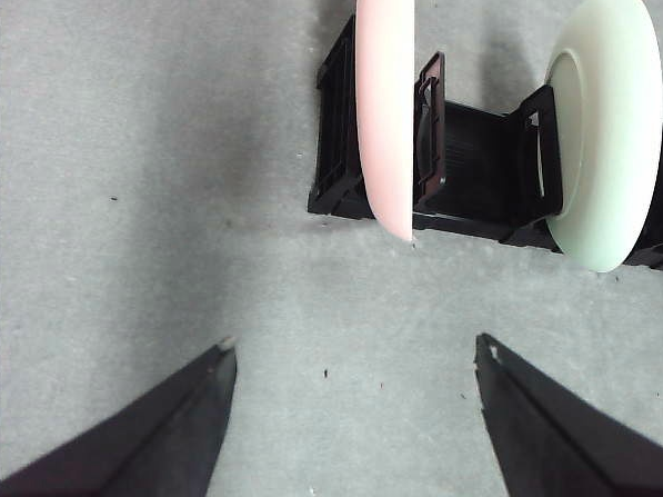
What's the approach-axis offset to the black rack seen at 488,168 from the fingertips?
About 0.329 m, forward only.
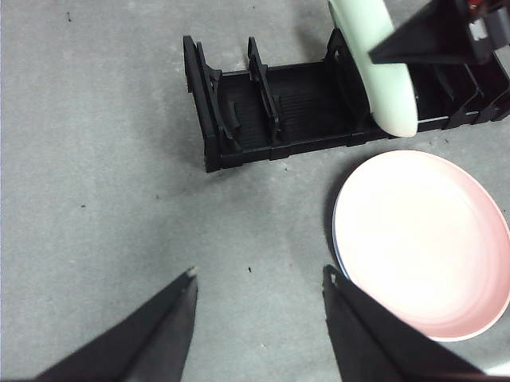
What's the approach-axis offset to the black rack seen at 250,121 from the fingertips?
About 0.326 m, forward only.
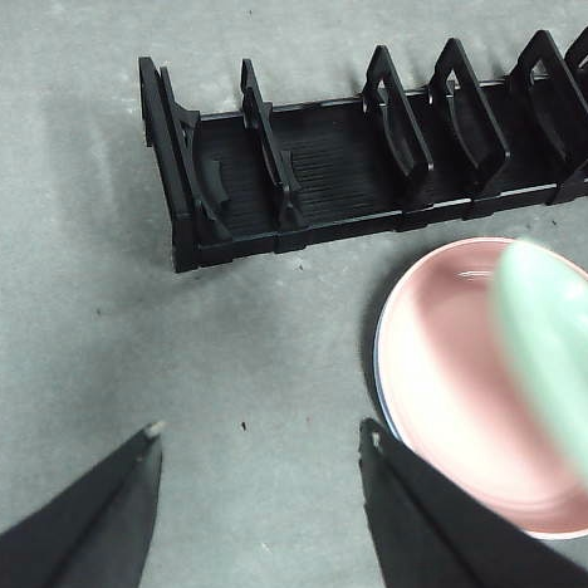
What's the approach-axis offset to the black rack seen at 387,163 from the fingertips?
About 0.347 m, forward only.
